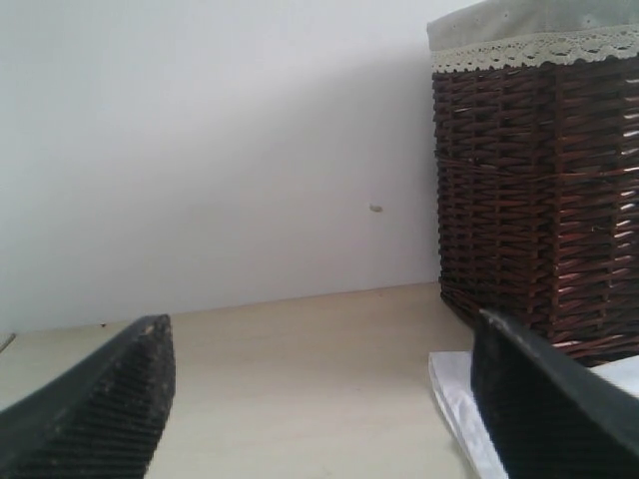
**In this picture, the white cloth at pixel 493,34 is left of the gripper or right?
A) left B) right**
B

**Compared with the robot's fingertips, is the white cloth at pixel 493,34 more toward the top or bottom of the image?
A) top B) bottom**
A

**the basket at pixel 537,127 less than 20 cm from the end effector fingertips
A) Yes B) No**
B

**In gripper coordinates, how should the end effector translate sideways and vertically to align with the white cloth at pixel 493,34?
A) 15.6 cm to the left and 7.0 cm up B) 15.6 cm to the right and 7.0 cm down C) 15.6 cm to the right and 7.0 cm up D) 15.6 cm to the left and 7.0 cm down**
C

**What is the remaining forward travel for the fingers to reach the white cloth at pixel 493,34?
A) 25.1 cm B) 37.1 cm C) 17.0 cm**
B

